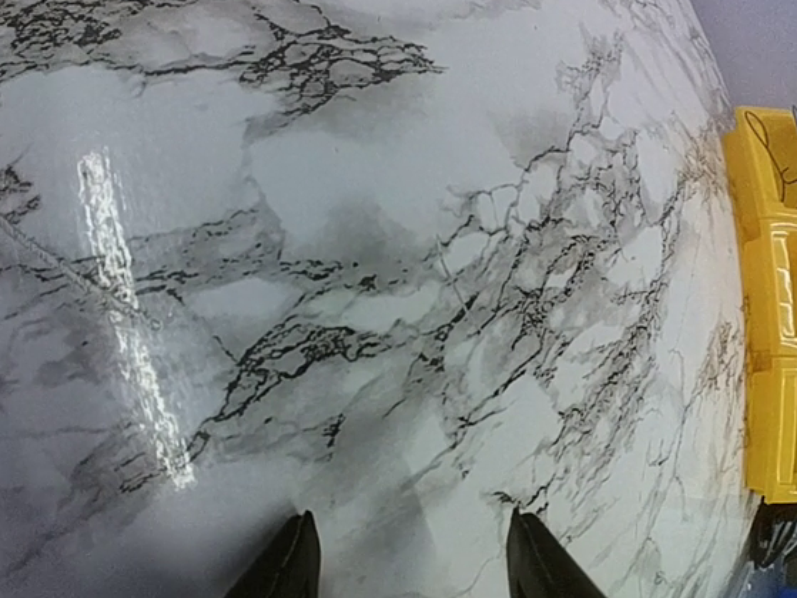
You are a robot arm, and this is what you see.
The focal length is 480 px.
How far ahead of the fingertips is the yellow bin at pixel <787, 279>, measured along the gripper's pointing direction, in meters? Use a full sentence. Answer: The forward offset of the yellow bin at pixel <787, 279> from the gripper's fingertips along the tool axis is 0.24 meters.
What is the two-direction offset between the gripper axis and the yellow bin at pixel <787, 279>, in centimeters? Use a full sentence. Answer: The sideways and vertical offset from the gripper's axis to the yellow bin at pixel <787, 279> is 32 centimeters right and 4 centimeters down.
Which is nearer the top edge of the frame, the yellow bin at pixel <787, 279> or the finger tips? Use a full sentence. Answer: The yellow bin at pixel <787, 279> is closer to the top edge than the finger tips.
